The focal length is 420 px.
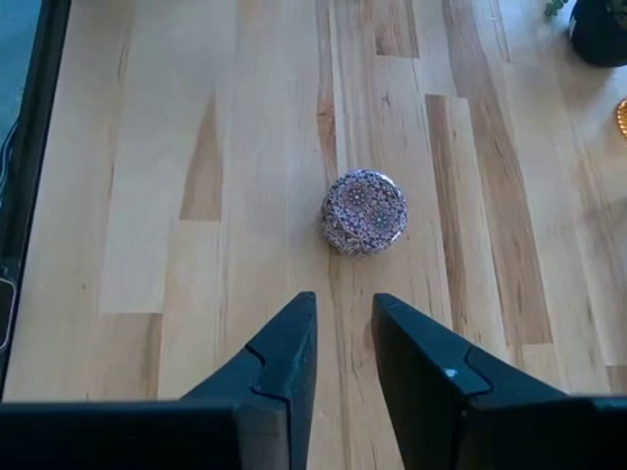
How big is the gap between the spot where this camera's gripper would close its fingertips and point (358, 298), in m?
0.224

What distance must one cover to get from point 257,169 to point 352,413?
0.659 feet

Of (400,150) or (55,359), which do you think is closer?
(55,359)

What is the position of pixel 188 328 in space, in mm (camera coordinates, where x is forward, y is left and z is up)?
(301, 89, -67)

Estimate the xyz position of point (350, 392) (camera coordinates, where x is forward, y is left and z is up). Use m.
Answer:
(0.309, -0.027, -0.115)

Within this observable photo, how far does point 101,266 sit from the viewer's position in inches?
11.89

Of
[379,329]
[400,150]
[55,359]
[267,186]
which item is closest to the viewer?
[379,329]

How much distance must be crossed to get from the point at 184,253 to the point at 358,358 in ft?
0.497

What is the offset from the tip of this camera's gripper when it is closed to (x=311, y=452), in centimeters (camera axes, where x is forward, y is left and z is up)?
(18.3, 1.2, -13.2)

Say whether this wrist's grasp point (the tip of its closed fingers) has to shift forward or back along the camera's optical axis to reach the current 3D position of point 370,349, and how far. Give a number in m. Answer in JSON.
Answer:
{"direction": "forward", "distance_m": 0.211}

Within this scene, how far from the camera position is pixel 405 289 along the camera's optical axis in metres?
0.339

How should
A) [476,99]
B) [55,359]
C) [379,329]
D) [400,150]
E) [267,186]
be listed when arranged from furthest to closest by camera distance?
1. [476,99]
2. [400,150]
3. [267,186]
4. [55,359]
5. [379,329]

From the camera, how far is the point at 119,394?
281 millimetres

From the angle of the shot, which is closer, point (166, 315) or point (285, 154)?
point (166, 315)

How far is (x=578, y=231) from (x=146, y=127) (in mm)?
387

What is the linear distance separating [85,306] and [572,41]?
52.8 cm

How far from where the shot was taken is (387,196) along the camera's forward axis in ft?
1.034

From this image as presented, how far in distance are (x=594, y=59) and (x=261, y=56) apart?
13.54 inches

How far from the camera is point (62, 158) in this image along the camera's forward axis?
31.9 cm

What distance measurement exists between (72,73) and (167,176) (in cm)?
11.9

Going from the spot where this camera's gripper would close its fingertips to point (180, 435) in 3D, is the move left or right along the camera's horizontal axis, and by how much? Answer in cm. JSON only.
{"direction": "left", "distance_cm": 2.1}

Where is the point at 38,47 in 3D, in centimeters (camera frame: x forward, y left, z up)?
(34.0, 22.4, 15.2)

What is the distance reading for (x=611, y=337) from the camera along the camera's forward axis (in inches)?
14.14

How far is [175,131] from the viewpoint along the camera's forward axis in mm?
342

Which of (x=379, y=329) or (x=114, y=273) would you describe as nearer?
(x=379, y=329)

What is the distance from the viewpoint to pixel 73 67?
0.343 meters

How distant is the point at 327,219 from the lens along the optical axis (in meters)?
0.308
